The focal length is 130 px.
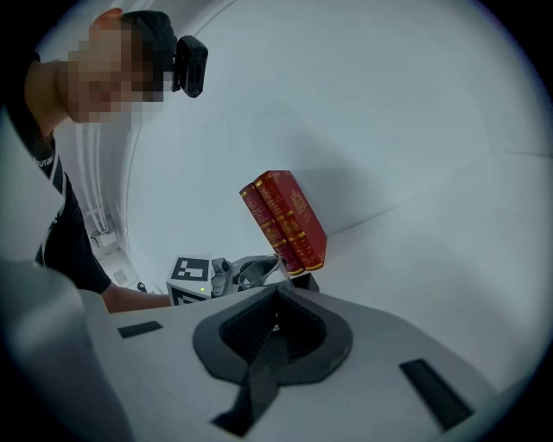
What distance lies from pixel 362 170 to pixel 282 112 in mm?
312

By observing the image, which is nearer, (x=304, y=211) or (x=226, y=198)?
(x=304, y=211)

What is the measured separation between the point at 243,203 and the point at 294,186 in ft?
0.792

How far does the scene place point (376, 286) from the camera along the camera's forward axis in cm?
17.6

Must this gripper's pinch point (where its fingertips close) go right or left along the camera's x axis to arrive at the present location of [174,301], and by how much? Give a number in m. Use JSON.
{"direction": "left", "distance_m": 0.141}

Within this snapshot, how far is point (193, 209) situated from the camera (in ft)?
2.145

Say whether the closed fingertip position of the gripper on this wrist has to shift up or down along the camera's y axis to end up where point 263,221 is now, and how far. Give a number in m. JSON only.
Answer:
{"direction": "up", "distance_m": 0.052}

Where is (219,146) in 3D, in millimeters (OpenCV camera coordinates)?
(-235, -312, 474)

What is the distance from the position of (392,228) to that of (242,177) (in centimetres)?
52.0

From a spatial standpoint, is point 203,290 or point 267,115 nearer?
point 203,290

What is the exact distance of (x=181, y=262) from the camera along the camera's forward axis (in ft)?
0.583

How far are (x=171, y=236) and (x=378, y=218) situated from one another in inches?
49.57

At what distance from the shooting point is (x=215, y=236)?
662mm

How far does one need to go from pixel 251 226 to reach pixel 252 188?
0.276 meters

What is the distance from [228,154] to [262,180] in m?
0.302

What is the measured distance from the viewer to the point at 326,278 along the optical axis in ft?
0.882

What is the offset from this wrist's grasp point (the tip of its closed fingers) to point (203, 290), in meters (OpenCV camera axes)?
(-0.090, 0.039, 0.042)

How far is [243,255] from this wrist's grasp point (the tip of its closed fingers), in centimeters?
56.2

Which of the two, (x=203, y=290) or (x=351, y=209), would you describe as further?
(x=351, y=209)

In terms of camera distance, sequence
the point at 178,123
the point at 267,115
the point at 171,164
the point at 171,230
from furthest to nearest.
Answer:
the point at 171,230
the point at 171,164
the point at 178,123
the point at 267,115

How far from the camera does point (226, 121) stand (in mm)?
425

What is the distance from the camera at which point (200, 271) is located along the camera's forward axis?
0.570ft

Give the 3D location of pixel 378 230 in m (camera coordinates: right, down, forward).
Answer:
(0.275, 0.026, 0.302)

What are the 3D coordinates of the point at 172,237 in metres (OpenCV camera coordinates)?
(-0.814, 0.130, 0.861)

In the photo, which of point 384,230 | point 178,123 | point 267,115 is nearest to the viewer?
point 384,230

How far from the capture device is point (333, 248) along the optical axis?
0.364 metres

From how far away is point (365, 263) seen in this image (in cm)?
23.8
